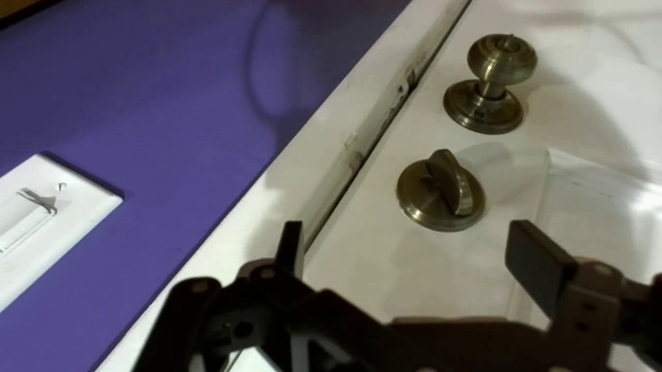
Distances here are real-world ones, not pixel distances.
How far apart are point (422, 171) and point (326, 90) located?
0.392 feet

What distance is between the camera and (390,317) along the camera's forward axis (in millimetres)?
219

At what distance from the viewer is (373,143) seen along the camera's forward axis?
307 millimetres

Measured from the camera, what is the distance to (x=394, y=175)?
28.3 cm

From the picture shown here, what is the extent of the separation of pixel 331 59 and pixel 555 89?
214mm

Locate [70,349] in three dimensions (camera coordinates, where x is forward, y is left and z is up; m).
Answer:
(0.203, 0.141, -0.086)

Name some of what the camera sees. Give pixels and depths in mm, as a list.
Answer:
- round brass knob (491, 83): 297 mm
- brass thumb-turn lock (442, 191): 262 mm

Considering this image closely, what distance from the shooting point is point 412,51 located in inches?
13.82

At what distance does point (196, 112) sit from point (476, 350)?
289 mm

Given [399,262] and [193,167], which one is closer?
[399,262]

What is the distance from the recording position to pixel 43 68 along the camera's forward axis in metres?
0.339

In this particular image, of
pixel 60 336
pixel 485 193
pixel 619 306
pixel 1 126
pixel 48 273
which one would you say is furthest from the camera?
pixel 1 126

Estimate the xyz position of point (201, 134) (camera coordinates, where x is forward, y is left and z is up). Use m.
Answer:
(0.300, 0.104, 0.042)

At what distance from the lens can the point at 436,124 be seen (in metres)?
0.319

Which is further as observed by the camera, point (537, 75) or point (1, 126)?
point (537, 75)

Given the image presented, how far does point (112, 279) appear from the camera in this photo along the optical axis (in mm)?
227

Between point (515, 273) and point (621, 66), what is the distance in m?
0.357

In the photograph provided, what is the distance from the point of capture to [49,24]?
37.8cm
